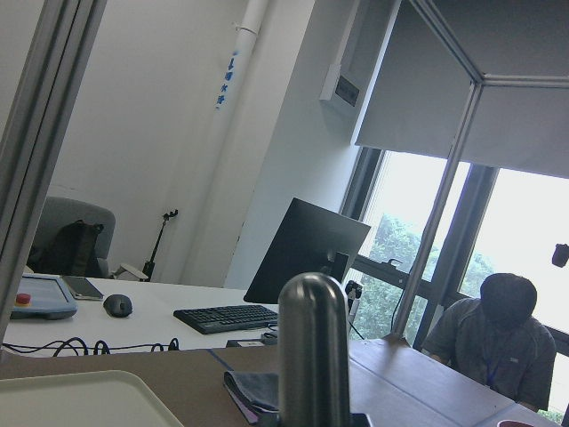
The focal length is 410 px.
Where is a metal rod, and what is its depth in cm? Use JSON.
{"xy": [415, 273], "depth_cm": 139.2}
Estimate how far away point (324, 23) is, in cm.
258.4
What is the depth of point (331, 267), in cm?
137.0
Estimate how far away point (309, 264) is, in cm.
127.8
